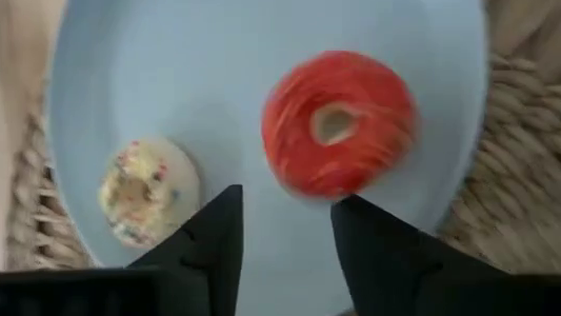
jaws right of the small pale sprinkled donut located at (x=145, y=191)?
Yep
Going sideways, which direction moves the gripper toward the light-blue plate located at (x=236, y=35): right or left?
Left
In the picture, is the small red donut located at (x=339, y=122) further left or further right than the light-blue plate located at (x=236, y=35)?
Right
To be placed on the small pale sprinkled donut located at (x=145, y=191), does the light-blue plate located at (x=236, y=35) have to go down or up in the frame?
Down
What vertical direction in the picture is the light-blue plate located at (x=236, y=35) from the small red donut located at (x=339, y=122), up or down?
Up
